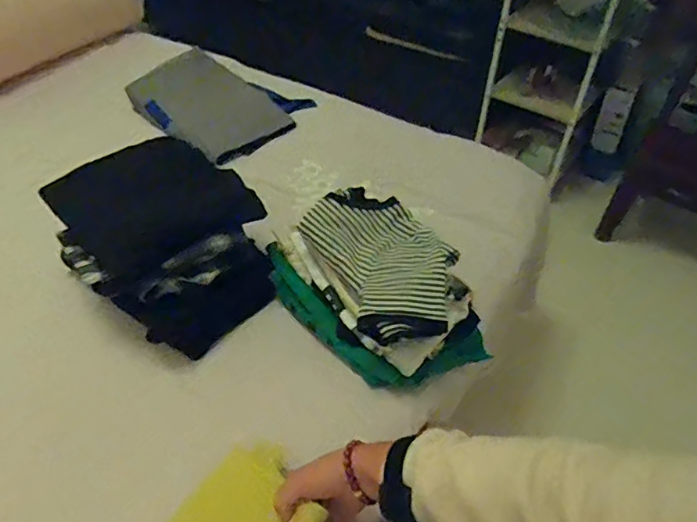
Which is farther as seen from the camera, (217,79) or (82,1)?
(82,1)

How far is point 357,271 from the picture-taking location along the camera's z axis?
0.722m

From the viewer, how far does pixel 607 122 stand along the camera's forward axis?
77.64 inches

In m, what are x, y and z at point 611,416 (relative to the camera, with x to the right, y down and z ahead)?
(0.795, 0.471, 1.561)

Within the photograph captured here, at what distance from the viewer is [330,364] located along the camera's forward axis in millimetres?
747

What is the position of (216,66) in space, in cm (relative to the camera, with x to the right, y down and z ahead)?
(-29.8, -43.9, 122.5)

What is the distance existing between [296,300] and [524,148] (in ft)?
4.576

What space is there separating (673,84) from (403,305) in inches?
53.44

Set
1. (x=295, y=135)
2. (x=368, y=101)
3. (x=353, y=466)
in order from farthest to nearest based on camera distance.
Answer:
(x=368, y=101) → (x=295, y=135) → (x=353, y=466)

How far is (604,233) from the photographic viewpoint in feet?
5.743

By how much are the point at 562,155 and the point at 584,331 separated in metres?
0.694

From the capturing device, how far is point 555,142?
1.795 metres

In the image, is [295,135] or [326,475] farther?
[295,135]

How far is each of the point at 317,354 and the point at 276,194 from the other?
0.391m

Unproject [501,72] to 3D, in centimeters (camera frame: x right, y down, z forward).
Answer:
(51.8, -64.1, 177.4)

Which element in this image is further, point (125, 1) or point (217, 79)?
point (125, 1)

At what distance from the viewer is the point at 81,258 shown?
73.1 cm

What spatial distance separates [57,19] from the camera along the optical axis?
1359mm

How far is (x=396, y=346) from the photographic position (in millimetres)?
708

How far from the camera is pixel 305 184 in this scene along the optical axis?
3.415 ft

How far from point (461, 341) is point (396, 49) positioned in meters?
1.542

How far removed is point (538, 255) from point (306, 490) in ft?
3.242

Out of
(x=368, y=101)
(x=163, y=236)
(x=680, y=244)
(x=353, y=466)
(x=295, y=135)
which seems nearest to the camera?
(x=353, y=466)
